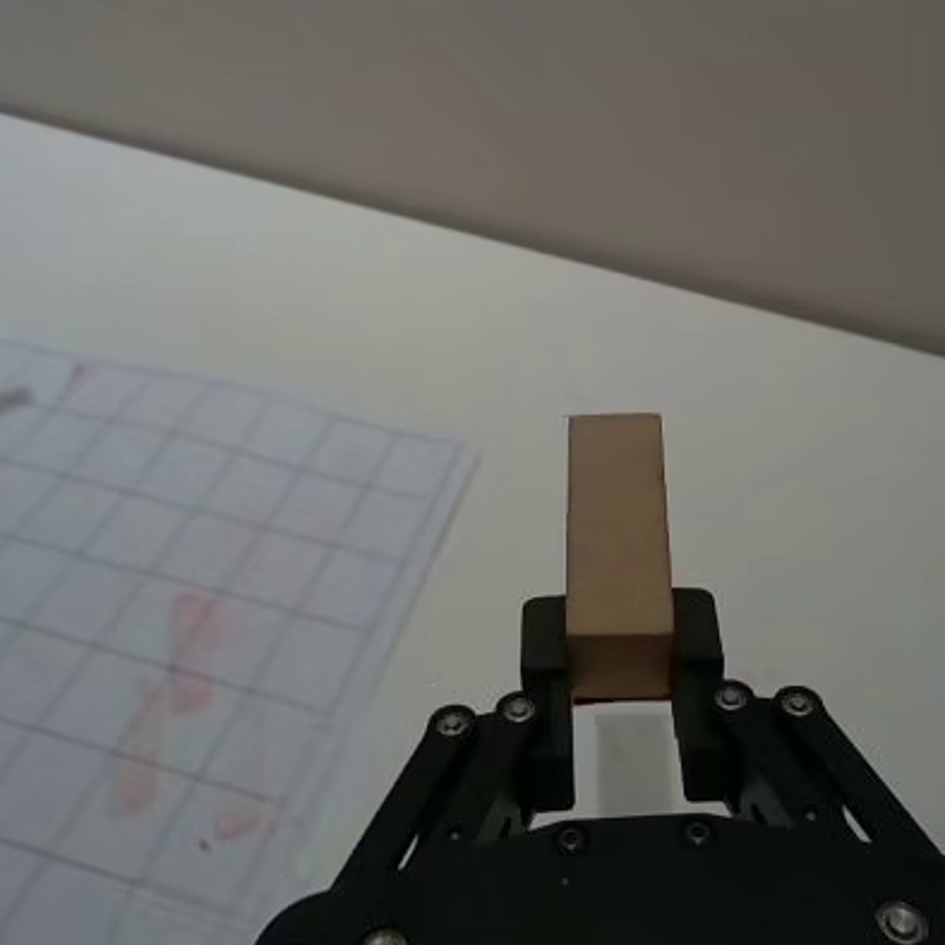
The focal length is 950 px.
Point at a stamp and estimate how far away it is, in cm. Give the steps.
Location: (620, 550)
Edges: (620, 416), (620, 699)
Apparent span = 699 - 416 = 283 px
True span ≈ 5.0 cm
Depth = focal length · true span / apparent span = 950 · 5.0 / 283 = 16.8 cm
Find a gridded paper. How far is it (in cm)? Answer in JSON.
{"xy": [116, 521], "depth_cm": 31.8}
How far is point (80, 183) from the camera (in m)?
0.43
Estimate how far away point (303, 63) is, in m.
0.46
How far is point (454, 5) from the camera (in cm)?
41.8
